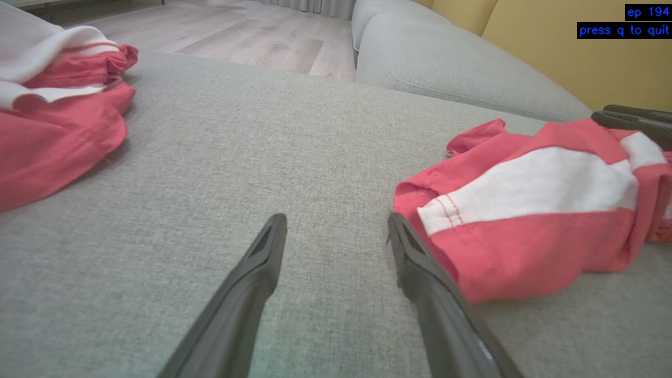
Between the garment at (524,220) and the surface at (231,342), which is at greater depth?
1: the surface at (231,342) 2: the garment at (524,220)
2: the garment at (524,220)
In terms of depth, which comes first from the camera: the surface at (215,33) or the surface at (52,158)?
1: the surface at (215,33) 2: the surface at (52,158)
2: the surface at (52,158)
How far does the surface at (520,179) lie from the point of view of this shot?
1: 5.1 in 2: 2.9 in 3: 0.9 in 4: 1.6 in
1: 5.1 in
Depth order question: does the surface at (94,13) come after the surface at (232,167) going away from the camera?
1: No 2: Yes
2: Yes
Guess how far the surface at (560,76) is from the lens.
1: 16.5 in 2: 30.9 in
2: 30.9 in
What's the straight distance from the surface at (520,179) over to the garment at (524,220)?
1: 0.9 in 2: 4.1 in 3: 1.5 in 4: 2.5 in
1: 0.9 in
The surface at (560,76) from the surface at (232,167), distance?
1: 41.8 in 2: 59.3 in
1: 41.8 in
